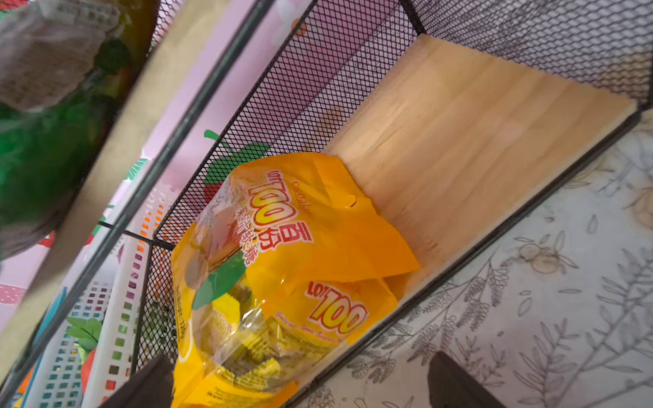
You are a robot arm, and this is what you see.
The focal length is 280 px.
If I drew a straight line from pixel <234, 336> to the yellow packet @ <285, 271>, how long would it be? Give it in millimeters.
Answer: 46 mm
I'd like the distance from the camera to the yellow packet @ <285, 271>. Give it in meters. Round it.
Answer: 0.13 m
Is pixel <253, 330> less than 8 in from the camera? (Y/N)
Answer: Y
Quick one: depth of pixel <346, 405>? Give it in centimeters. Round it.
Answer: 17 cm
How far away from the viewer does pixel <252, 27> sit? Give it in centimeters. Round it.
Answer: 6 cm
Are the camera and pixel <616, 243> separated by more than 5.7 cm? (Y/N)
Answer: Y
